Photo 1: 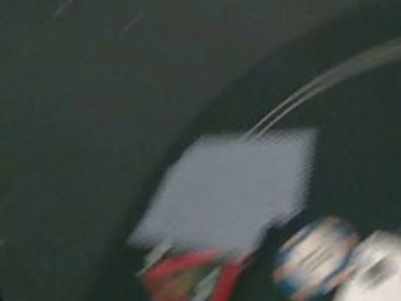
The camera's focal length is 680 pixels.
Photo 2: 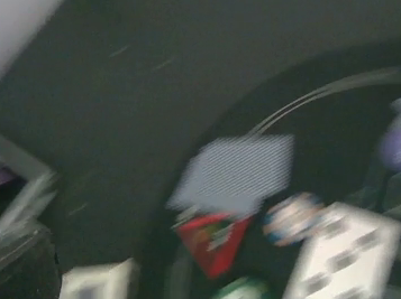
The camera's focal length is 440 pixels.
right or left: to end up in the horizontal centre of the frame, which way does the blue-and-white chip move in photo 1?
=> left
